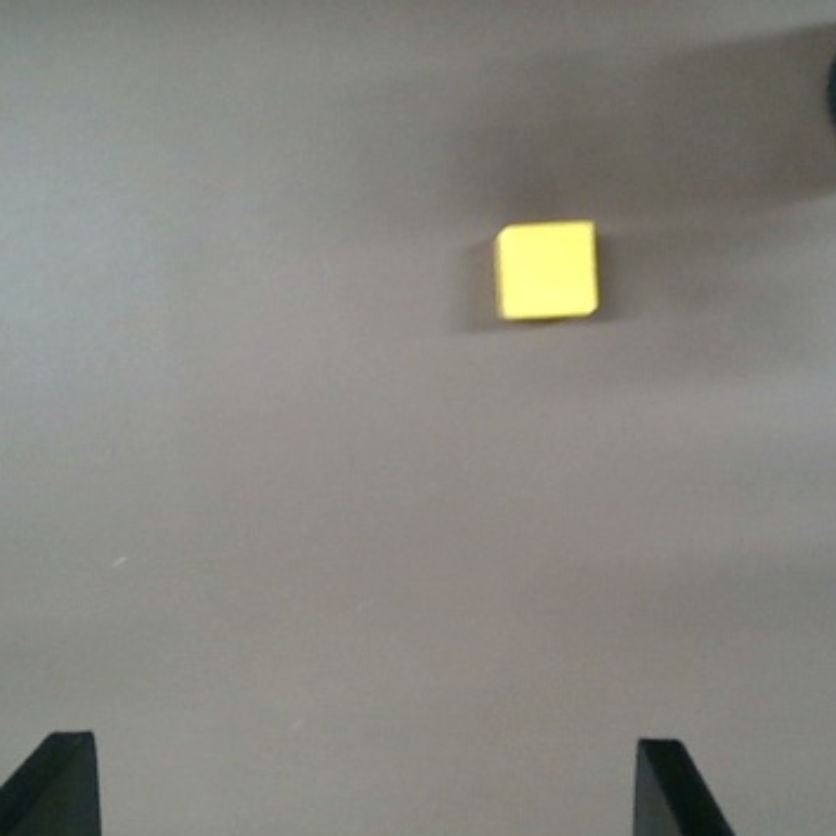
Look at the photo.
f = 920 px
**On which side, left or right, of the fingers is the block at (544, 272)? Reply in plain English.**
Measured against the claw, the block at (544, 272) lies right.

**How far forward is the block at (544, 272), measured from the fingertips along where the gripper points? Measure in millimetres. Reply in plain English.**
The block at (544, 272) lies ahead of the gripper tips, along the gripper axis, by 350 millimetres.

